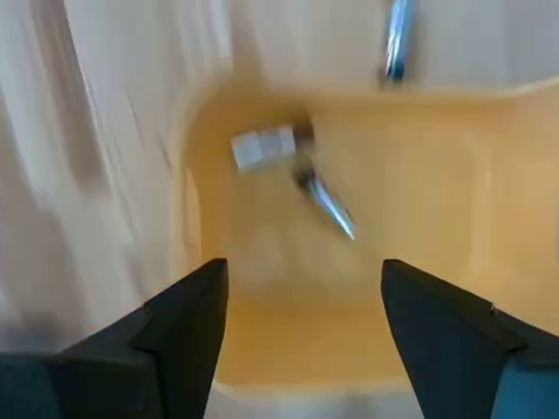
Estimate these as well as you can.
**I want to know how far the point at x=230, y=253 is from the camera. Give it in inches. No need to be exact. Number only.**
9

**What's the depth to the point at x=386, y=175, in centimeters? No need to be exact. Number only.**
25

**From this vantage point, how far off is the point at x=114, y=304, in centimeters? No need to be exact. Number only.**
23

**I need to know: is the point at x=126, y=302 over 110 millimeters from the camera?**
yes

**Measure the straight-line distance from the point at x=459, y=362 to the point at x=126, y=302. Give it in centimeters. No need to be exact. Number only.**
21

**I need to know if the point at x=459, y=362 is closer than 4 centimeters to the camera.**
no

